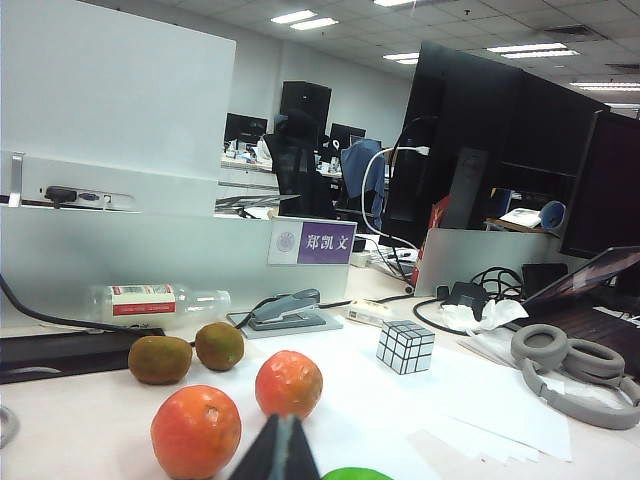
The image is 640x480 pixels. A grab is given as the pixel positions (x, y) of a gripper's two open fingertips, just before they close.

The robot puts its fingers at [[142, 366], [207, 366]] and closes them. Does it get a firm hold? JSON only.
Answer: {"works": false, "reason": "finger_hits_object"}

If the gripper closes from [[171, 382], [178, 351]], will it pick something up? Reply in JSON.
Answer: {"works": true}

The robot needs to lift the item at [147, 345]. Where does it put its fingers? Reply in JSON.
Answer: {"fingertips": [[119, 366], [199, 361]]}

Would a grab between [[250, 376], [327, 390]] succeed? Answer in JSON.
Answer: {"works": true}

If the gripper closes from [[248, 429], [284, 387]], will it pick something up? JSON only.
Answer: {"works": false, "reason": "finger_hits_object"}

